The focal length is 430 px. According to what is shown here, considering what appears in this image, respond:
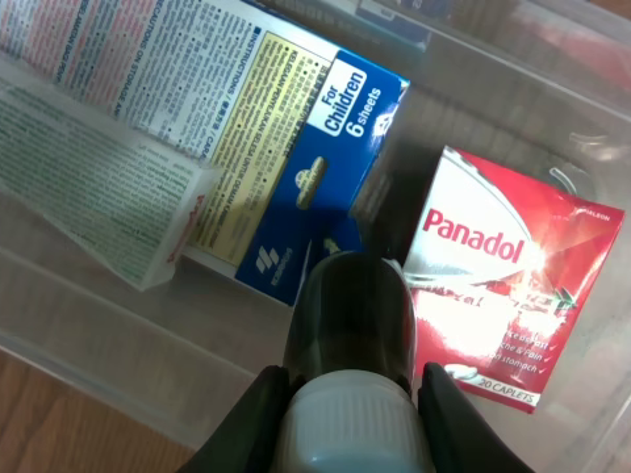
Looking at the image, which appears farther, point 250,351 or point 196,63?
point 250,351

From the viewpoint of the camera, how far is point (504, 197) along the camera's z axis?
0.144 meters

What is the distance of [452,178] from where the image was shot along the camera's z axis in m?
0.145

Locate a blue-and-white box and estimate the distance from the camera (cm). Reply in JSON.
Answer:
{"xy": [279, 163], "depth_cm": 16.5}

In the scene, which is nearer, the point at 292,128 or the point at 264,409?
the point at 264,409

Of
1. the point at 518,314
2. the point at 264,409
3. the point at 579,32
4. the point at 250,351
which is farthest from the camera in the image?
the point at 250,351

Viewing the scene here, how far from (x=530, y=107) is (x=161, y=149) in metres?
0.149

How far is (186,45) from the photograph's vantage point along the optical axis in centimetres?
16.3

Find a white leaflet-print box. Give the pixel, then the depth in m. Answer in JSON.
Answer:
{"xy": [63, 178], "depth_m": 0.151}

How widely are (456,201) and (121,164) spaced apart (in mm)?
116

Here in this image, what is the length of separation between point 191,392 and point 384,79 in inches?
6.97

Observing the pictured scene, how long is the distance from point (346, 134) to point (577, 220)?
0.288 ft

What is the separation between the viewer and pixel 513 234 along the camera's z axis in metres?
0.145

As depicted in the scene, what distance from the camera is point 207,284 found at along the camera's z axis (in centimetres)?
21.3

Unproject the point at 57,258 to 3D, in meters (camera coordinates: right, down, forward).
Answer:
(-0.132, 0.011, 0.225)

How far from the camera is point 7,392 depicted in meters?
0.241

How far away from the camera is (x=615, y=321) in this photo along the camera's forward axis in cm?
18.1

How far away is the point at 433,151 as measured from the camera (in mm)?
185

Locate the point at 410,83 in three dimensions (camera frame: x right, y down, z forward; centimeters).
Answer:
(4.2, -6.7, 18.3)

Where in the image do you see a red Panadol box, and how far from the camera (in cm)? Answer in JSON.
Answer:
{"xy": [509, 296], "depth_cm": 14.7}

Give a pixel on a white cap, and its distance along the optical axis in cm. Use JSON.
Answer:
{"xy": [354, 427], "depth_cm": 6.7}
